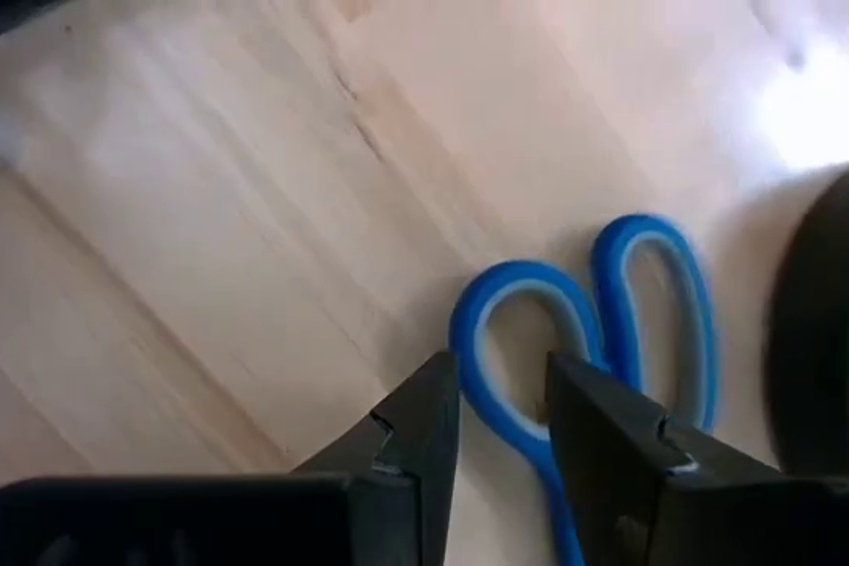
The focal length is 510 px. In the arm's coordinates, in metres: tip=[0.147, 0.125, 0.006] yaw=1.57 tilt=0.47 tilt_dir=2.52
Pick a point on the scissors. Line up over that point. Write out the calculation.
Scissors: pixel (590, 340)
Spot straight below the gripper: (488, 366)
Gap right in the picture ~ 0.028 m
Gap up in the picture ~ 0.006 m
Picture right, in the arm's axes = (cos(yaw), sin(yaw)) = (cos(1.57), sin(1.57)) = (0.001, 1.000)
Picture up, in the arm's axes = (-sin(yaw), cos(yaw)) = (-1.000, 0.001)
Move = gap right * picture right + gap up * picture up = 0.028 * (0.001, 1.000) + 0.006 * (-1.000, 0.001) = (-0.006, 0.028) m
Goal = tip + move = (0.147, 0.125) + (-0.006, 0.028) = (0.141, 0.153) m
Distance to move = sqrt((-0.006)**2 + 0.028**2) = 0.029 m
Lined up to begin with (within 0.02 m)? 0.029 >= 0.02, so no
